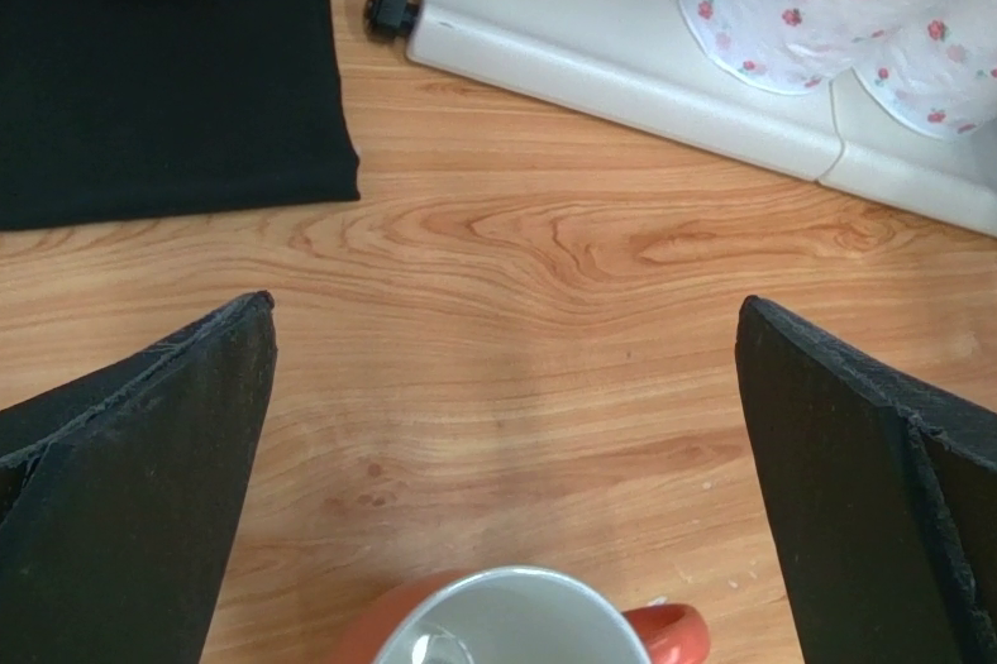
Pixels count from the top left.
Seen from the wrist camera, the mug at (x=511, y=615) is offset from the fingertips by 0.2cm right.
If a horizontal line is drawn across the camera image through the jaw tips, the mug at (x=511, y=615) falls below it.
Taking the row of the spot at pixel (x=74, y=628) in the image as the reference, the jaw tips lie above it.
